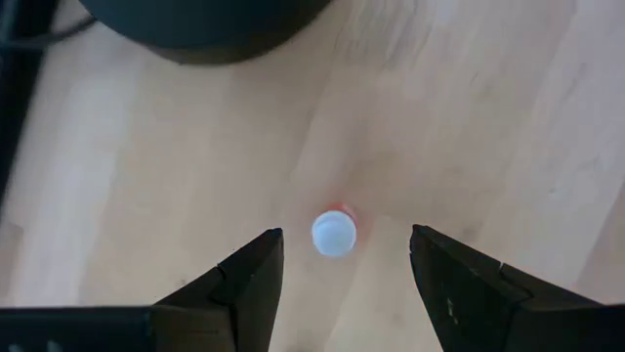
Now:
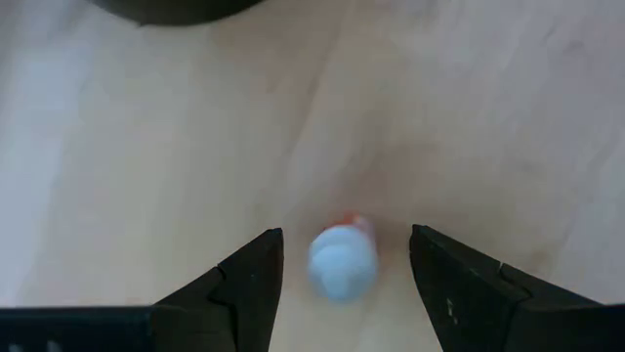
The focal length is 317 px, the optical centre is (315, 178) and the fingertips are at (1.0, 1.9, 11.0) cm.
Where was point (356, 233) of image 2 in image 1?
[344, 216]
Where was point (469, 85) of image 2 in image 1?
[422, 113]
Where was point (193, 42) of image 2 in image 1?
[221, 79]
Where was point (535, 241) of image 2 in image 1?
[465, 222]
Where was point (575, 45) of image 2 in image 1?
[491, 85]
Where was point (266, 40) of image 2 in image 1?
[276, 78]
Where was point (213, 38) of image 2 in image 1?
[236, 76]
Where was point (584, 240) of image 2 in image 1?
[496, 221]
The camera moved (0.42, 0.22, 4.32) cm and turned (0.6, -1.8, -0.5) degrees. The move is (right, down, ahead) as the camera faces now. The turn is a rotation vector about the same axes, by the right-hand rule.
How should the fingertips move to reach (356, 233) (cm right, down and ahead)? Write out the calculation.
In image 1: (344, 216)
Lens distortion: small
Corrected for the turn = (344, 216) rotated by (-0.6, 1.8, 0.5) degrees = (354, 220)
Shift in y = 220 - 233 = -13 px
Pixels from centre = 220 - 178 = 42 px
Depth = (focal length · move down - pixels from centre · move ahead) / shift = (317 · 0.22 - 42 · 4.32) / (-13) = (69.74 - 181.44) / (-13) = -111.7 / (-13) = 8.6 cm
Right of the camera = (x - centre x) · depth / focal length = (356 - 315) · 8.6 / 317 = 1.1 cm
Down from the camera = (y - centre y) · depth / focal length = (233 - 178) · 8.6 / 317 = 1.5 cm
From the fingertips = (right, down, depth) - fingertips = (1.1, 1.5, 8.6) - (1.0, 1.9, 11.0) = (0.1, -0.4, -2.4) cm
Is that point where the fingertips would close? maybe
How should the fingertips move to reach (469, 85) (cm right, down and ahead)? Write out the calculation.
In image 1: (422, 113)
Lens distortion: small
Corrected for the turn = (422, 113) rotated by (-0.6, 1.8, 0.5) degrees = (434, 117)
Shift in x = 434 - 469 = -35 px
Pixels from centre = 434 - 315 = 119 px
Depth = (focal length · move right - pixels from centre · move ahead) / shift = (317 · 0.42 - 119 · 4.32) / (-35) = (133.14 - 514.08) / (-35) = -380.94 / (-35) = 10.9 cm
Right of the camera = (x - centre x) · depth / focal length = (469 - 315) · 10.9 / 317 = 5.3 cm
Down from the camera = (y - centre y) · depth / focal length = (85 - 178) · 10.9 / 317 = -3.2 cm
From the fingertips = (right, down, depth) - fingertips = (5.3, -3.2, 10.9) - (1.0, 1.9, 11.0) = (4.3, -5.1, -0.1) cm
Is that point where the fingertips would close? no
